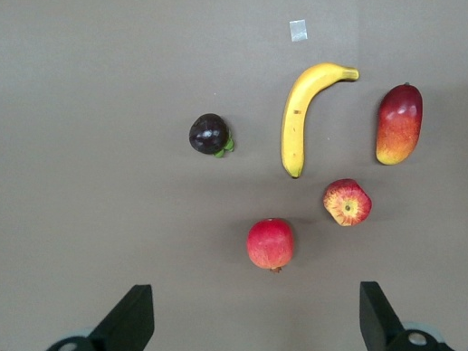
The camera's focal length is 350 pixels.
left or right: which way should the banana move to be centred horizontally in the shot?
Left.
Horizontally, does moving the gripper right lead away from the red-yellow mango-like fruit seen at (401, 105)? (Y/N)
N.
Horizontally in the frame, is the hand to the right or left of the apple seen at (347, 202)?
Left.
